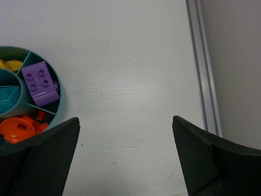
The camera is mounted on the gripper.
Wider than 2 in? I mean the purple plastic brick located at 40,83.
no
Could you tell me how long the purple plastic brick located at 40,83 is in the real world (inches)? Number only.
2.4
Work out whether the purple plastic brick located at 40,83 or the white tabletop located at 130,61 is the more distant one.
white tabletop
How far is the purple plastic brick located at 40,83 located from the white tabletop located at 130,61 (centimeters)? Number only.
21.1
